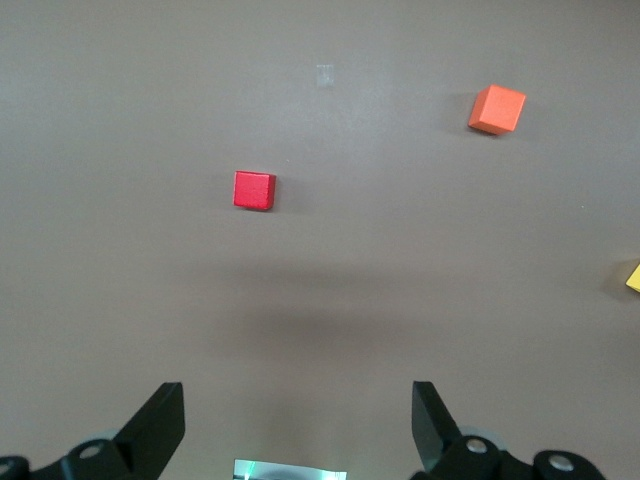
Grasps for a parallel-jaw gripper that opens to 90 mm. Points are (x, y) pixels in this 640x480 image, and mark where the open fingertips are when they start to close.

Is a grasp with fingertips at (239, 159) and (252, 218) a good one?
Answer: Yes

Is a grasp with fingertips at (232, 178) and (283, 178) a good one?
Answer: Yes

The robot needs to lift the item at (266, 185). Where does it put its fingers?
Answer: [[232, 186], [280, 193]]

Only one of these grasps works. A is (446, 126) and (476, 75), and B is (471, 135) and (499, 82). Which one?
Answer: B

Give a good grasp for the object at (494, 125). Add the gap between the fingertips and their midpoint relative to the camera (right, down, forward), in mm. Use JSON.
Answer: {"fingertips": [[464, 101], [522, 119]], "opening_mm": 86, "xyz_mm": [238, -187, 539]}

